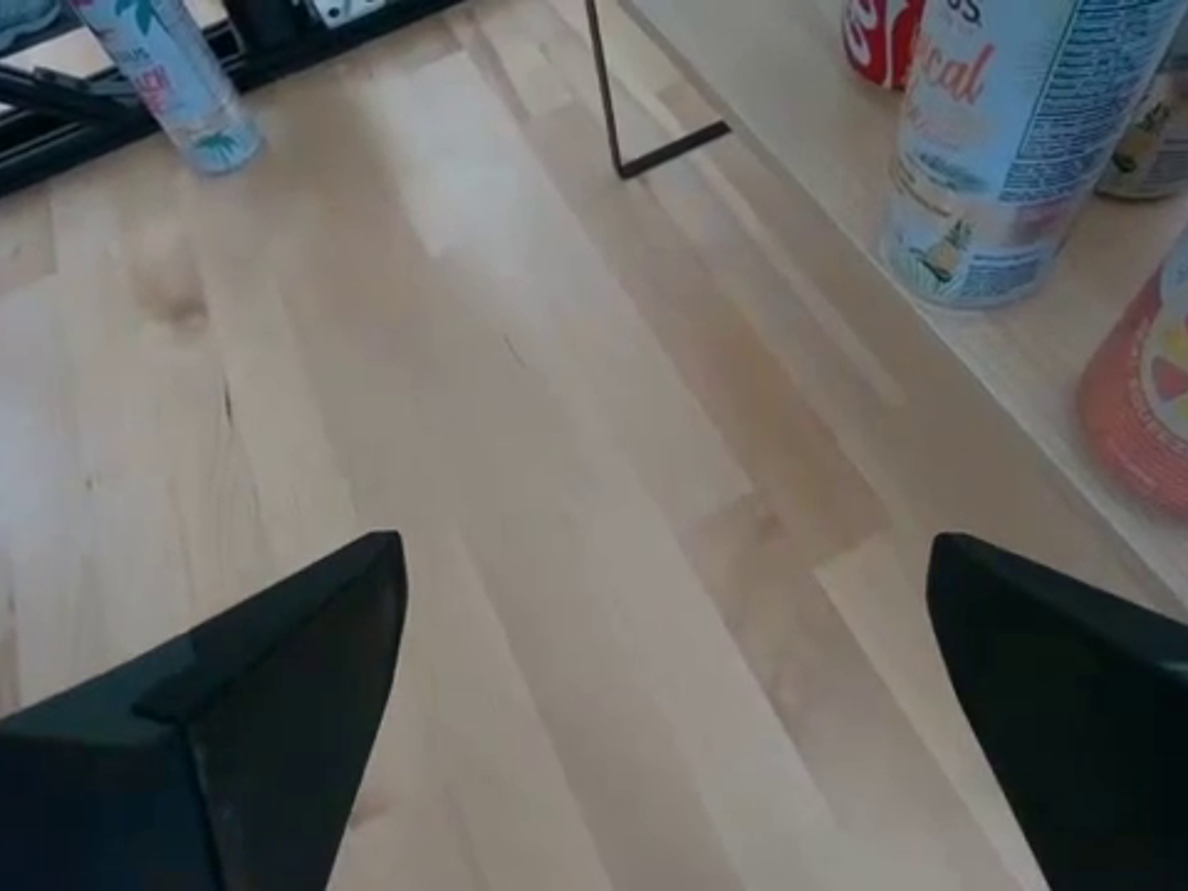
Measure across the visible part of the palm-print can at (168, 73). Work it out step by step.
Physical span ≈ 5.4 cm
Opposite edges: (140, 95), (207, 44)
Apparent span = √((207 - 140)² + (95 - 44)²) = 84 px
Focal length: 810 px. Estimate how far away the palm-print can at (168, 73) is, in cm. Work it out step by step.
Distance = focal length · physical span / apparent span = 810 · 5.4 / 84 = 52.1 cm
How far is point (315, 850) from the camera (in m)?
0.080
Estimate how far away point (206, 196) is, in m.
0.571
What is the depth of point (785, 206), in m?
0.485
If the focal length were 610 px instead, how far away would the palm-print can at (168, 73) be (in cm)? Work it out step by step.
Distance = focal length · physical span / apparent span = 610 · 5.4 / 84 = 39.2 cm
